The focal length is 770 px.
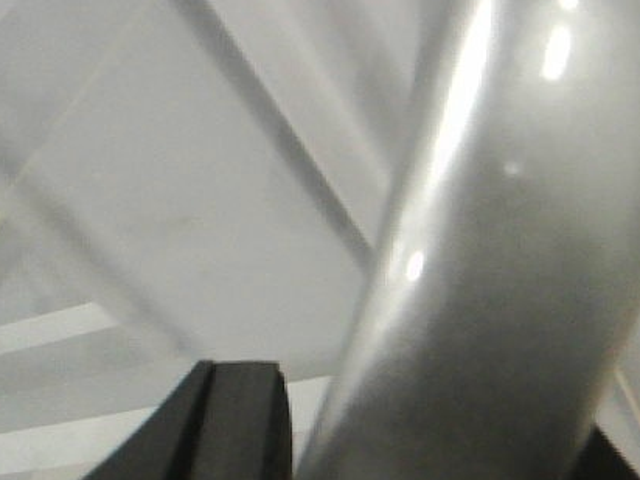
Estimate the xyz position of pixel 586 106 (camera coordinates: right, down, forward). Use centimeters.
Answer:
(2.2, -1.1, 6.3)

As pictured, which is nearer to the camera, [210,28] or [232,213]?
[210,28]

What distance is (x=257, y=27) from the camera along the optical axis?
125 mm

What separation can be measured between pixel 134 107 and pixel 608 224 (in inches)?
4.57

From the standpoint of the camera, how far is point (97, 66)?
0.15 m

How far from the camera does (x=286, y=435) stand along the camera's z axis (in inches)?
4.24

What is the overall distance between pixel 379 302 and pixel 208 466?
0.03m

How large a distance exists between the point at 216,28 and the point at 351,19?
0.03 metres

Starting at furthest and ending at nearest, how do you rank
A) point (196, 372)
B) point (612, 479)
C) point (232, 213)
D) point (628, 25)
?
point (232, 213) → point (196, 372) → point (612, 479) → point (628, 25)

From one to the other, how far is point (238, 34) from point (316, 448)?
75mm

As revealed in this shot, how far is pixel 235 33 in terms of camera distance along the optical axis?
12.8 centimetres

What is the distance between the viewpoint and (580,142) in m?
0.06

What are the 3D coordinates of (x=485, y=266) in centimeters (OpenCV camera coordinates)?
(1.5, 0.2, 6.6)

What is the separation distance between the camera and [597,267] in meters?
0.07

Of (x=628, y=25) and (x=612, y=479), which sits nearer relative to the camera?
(x=628, y=25)

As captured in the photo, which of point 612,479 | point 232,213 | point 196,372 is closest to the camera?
point 612,479

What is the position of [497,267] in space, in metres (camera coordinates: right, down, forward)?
(0.016, 0.002, 0.066)

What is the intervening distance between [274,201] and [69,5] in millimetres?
55

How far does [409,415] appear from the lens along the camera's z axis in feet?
0.24

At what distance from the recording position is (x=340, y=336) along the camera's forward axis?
201 millimetres

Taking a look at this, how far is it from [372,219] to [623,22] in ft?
0.30

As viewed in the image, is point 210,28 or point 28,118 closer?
point 210,28

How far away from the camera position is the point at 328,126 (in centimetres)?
13.7
